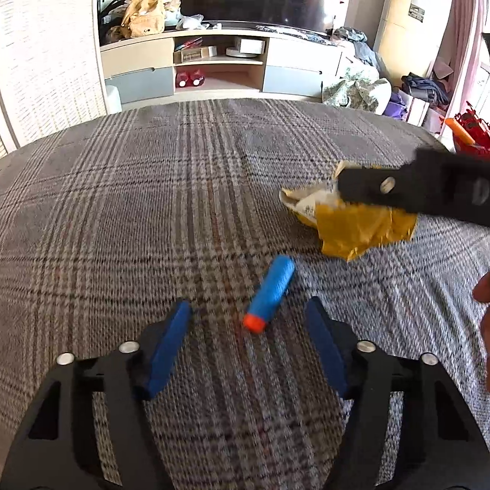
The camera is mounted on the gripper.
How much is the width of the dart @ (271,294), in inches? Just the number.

0.6

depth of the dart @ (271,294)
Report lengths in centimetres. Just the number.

12.1

